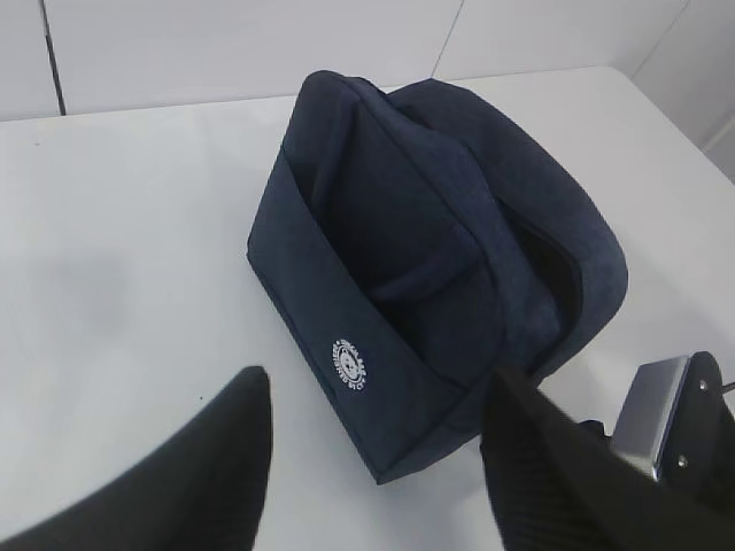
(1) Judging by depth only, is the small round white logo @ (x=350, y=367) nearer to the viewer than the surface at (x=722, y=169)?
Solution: yep
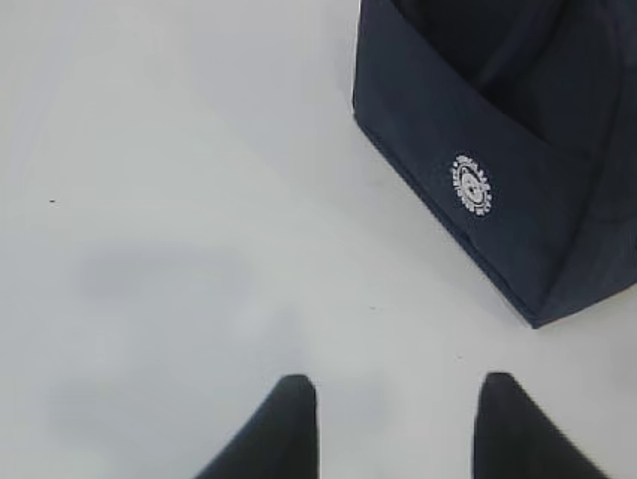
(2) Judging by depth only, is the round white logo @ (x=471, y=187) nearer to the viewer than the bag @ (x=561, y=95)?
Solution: nope
